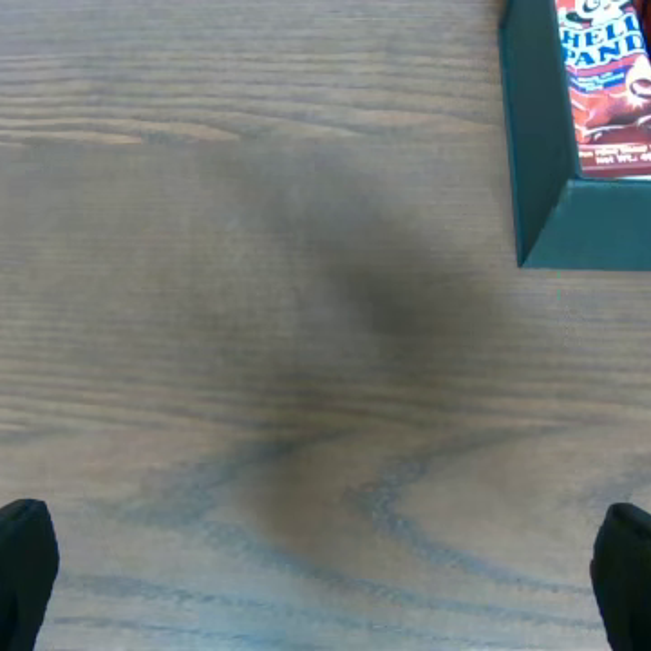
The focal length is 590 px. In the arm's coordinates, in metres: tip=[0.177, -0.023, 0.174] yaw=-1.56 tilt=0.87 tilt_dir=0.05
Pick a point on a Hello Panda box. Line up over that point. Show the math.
Hello Panda box: pixel (630, 147)
Spot straight below the gripper: (332, 565)
Offset right in the picture ~ 0.145 m
Offset up in the picture ~ 0.187 m
Picture right, in the arm's axes = (cos(yaw), sin(yaw)) = (cos(-1.56), sin(-1.56)) = (0.011, -1.000)
Picture up, in the arm's axes = (-sin(yaw), cos(yaw)) = (1.000, 0.011)
Move = offset right * picture right + offset up * picture up = 0.145 * (0.011, -1.000) + 0.187 * (1.000, 0.011) = (0.189, -0.143) m
New position = tip + move = (0.177, -0.023) + (0.189, -0.143) = (0.366, -0.166) m
Distance to move = sqrt(0.189**2 + (-0.143)**2) = 0.237 m
Lined up before the move (within 0.02 m)? 0.237 >= 0.02, so no
